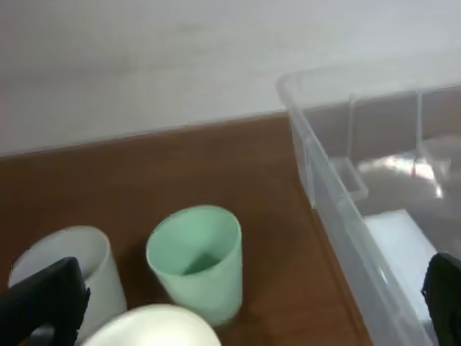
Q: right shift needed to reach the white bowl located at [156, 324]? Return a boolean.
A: False
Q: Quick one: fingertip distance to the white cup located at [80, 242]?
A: 284 millimeters
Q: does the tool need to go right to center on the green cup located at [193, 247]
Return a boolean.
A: False
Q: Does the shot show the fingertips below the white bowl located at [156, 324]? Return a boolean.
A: False
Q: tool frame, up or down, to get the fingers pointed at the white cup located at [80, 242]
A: Down
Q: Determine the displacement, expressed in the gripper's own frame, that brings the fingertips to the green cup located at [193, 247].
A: Left: 61 millimeters, then down: 158 millimeters, then forward: 189 millimeters
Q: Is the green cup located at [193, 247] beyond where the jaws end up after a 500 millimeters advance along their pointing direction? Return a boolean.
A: False
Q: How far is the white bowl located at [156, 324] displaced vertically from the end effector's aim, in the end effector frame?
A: Down: 178 millimeters
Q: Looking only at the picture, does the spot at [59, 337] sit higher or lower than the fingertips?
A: Lower
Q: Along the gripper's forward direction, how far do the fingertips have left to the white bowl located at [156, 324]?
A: 122 millimeters
